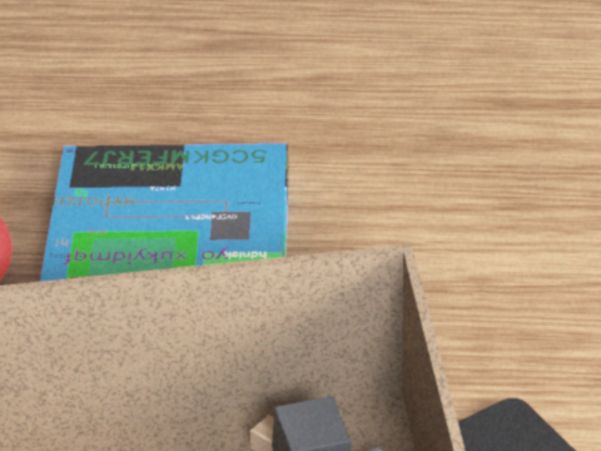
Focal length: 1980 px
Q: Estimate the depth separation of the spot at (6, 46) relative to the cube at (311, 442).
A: Estimated 0.41 m.
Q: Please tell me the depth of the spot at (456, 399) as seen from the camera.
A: That's 1.23 m.
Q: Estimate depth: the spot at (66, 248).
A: It's about 1.32 m away.
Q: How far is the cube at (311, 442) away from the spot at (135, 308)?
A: 0.13 m
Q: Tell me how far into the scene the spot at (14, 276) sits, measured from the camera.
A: The depth is 1.33 m.
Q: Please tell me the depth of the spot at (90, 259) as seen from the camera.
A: Around 1.31 m.
